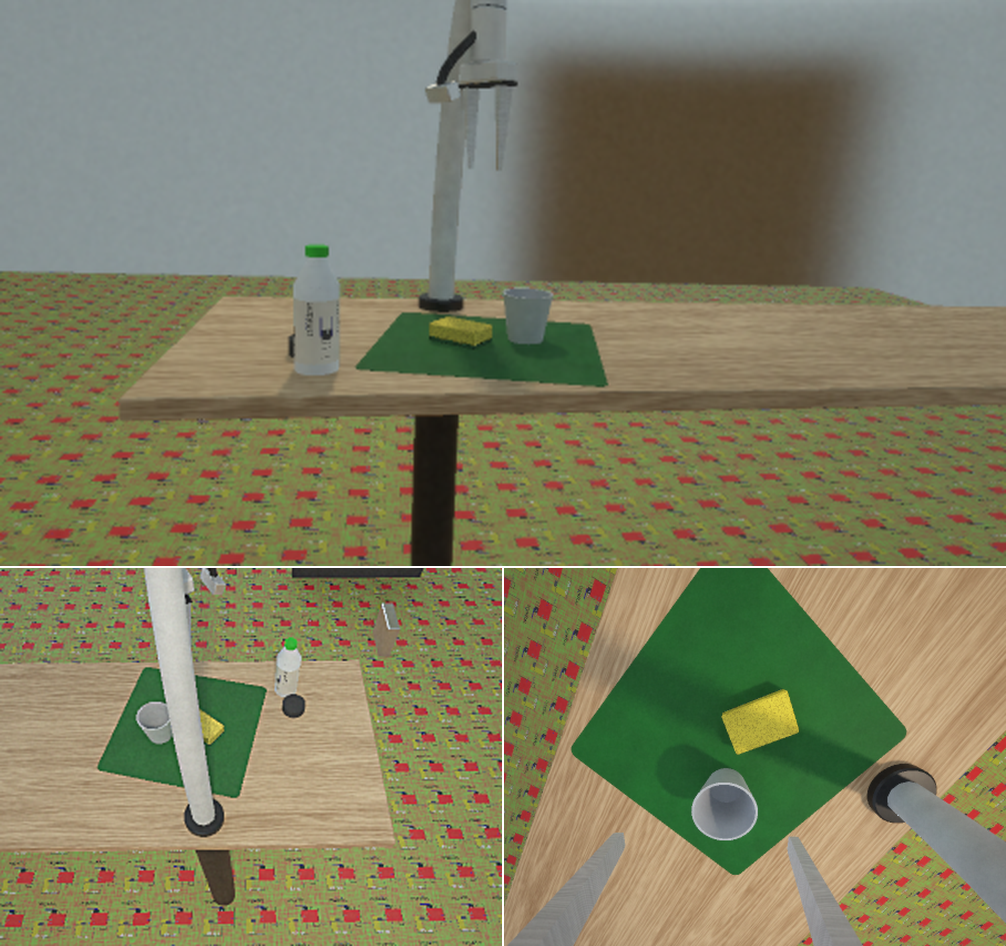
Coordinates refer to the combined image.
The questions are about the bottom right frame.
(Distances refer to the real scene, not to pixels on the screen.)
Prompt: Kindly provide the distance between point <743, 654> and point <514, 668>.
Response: 1.224 m

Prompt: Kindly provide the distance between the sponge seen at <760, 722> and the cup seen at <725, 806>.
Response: 0.141 m

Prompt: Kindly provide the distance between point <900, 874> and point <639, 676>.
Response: 1.677 m

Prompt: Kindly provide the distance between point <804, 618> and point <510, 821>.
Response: 1.684 m

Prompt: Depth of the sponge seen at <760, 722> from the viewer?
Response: 0.349 m

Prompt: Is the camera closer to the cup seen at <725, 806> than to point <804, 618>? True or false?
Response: false

